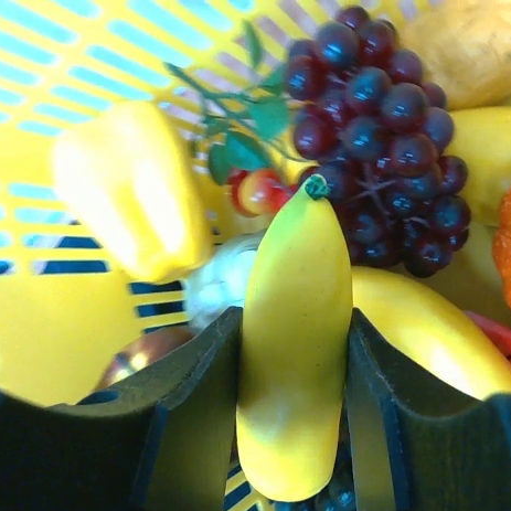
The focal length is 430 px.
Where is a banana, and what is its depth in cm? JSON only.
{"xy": [299, 286], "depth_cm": 11.3}
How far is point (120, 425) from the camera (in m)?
0.05
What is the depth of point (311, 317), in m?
0.11
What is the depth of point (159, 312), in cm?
26.7
